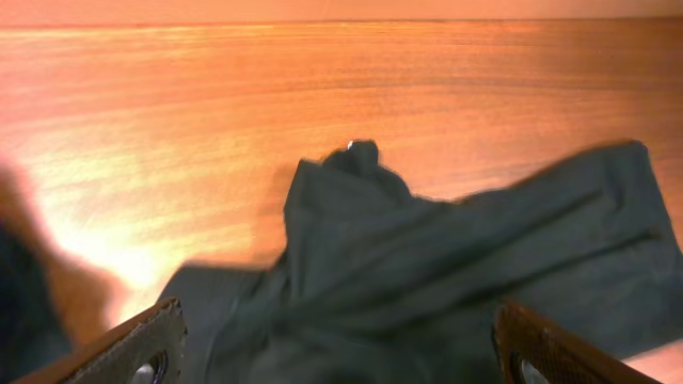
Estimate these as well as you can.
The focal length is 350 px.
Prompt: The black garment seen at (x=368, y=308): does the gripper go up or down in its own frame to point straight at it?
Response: Down

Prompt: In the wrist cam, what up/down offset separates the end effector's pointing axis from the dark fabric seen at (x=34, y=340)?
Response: Down: 125mm

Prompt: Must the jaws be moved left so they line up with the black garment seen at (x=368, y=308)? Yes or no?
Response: No

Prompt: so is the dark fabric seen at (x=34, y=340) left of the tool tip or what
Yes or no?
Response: Yes

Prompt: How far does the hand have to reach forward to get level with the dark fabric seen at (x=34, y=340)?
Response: 97mm

